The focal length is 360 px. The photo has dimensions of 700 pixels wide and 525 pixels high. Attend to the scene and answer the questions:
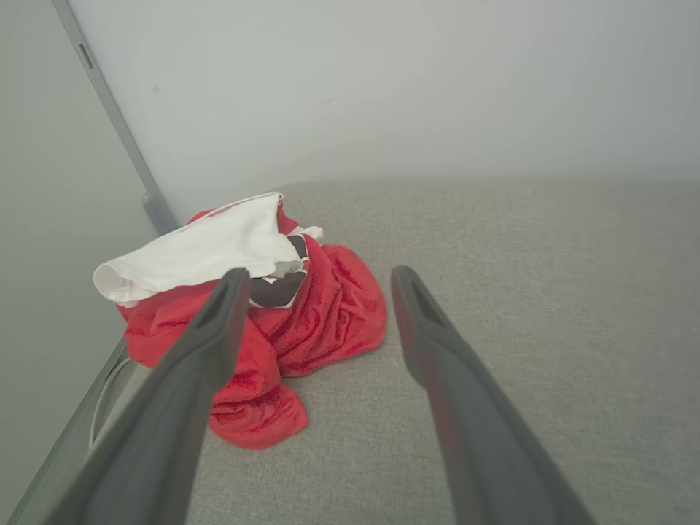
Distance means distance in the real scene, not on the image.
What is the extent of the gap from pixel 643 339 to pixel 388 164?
1.417 ft

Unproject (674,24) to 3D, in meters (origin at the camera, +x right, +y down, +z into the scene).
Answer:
(0.383, -0.280, 0.398)

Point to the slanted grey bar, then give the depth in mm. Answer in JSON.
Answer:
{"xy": [111, 109], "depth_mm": 583}

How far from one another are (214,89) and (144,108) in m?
0.155

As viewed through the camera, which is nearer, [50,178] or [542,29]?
[542,29]

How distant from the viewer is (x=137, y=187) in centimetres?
66.0

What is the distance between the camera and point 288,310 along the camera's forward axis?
0.732 feet

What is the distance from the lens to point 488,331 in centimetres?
25.7

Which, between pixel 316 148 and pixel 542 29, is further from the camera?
pixel 316 148

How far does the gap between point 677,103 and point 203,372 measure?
0.637 m

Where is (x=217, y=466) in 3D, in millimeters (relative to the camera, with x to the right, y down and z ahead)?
(-82, 127, 218)

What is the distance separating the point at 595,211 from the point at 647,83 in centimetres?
24.4

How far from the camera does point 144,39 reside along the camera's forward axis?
1.725 feet

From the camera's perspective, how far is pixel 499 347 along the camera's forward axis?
24.7 centimetres

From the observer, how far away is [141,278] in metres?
0.223

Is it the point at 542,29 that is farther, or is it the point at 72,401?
the point at 72,401

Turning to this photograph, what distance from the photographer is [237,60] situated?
52.4 cm

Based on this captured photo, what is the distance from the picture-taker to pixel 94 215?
0.569 meters
